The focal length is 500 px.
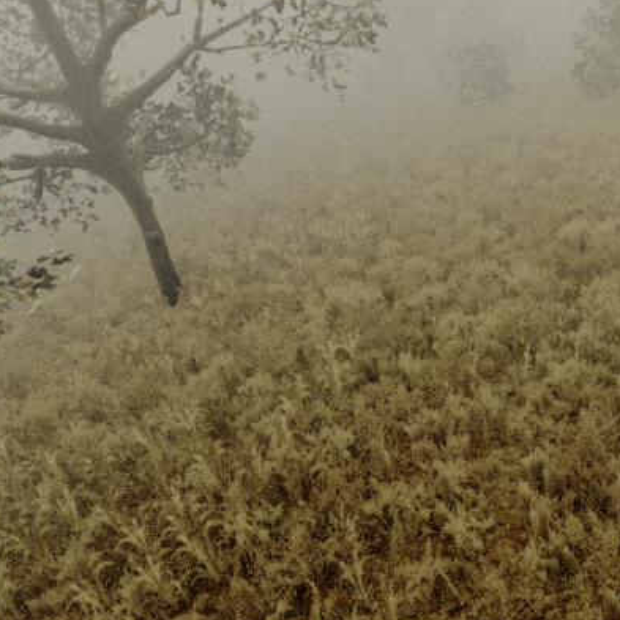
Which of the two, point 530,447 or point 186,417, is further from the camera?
point 186,417

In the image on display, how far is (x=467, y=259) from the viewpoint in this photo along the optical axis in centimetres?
819

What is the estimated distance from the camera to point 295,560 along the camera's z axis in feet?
14.1

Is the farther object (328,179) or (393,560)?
(328,179)

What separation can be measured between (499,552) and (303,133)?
96.5 feet

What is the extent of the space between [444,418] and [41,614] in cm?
419

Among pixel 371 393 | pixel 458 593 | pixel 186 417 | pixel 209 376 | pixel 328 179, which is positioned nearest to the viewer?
pixel 458 593

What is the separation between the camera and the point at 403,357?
240 inches

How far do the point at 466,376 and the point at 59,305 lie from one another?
10.8 metres

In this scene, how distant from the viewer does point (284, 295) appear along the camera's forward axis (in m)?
9.91

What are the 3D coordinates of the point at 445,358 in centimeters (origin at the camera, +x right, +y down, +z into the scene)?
(156, 56, 558)

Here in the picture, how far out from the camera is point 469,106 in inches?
906

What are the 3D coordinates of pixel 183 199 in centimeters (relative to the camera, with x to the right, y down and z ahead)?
(-483, -438, 2099)

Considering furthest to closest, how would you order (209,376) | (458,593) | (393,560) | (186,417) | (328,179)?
1. (328,179)
2. (209,376)
3. (186,417)
4. (393,560)
5. (458,593)

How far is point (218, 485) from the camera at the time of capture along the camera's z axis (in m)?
5.37

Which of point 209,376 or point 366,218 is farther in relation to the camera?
point 366,218

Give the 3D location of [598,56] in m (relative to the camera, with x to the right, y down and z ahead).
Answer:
(10.14, -8.94, 16.39)

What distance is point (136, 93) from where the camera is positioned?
9.80 metres

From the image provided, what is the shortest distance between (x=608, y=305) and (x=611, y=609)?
336cm

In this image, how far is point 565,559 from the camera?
356 cm

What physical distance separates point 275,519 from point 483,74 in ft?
80.6

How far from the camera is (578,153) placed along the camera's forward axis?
11.7 meters
